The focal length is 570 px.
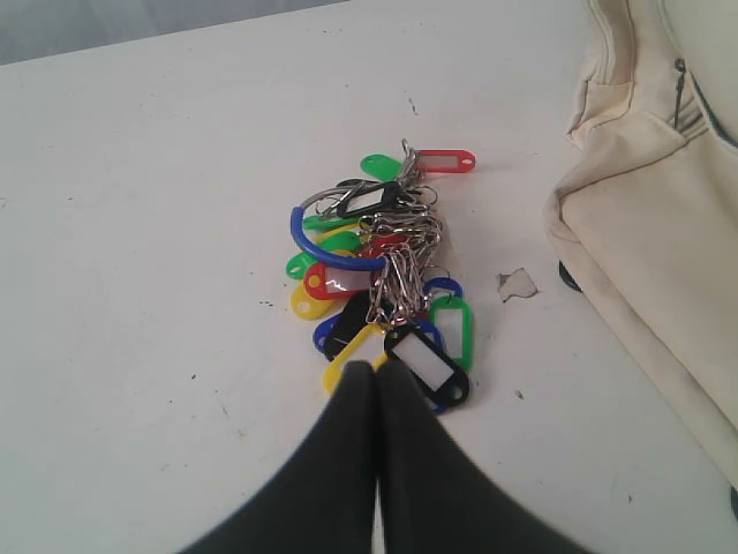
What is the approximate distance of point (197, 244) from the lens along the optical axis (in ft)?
1.223

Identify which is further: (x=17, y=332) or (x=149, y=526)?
(x=17, y=332)

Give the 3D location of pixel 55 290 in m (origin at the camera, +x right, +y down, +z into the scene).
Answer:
(-0.194, 0.024, 0.357)

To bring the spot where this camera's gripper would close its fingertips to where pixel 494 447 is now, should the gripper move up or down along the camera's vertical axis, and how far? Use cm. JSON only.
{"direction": "down", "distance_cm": 5.3}

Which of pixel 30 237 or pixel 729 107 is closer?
pixel 729 107

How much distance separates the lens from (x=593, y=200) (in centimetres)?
31.0

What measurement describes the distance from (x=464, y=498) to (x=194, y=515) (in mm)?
208

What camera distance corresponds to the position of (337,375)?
0.278m

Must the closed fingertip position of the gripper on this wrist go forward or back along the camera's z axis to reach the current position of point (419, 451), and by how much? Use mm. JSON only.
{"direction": "back", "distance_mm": 38}

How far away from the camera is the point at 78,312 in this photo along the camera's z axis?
340mm

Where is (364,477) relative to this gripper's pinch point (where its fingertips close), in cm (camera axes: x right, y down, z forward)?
(-0.2, -0.1, -4.1)

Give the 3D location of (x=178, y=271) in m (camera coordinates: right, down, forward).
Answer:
(-0.118, 0.013, 0.356)

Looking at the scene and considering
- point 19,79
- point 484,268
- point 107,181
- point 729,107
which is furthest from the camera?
point 19,79

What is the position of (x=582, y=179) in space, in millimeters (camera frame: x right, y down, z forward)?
(121, -40, 321)

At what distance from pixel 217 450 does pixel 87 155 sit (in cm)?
31.5

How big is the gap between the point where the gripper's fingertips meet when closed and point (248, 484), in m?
0.156

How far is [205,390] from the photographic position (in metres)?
0.288

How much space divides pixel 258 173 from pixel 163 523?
0.251 m

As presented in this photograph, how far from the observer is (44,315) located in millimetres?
341

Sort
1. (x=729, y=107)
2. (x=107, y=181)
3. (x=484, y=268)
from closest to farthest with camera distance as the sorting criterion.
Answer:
(x=729, y=107) → (x=484, y=268) → (x=107, y=181)

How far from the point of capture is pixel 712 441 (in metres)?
0.231

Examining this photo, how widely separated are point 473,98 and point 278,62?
20.4cm

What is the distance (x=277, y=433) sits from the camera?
0.870ft

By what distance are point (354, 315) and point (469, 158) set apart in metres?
0.151

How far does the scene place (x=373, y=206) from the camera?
1.142ft

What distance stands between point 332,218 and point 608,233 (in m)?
0.161

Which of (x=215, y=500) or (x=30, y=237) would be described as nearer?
(x=215, y=500)
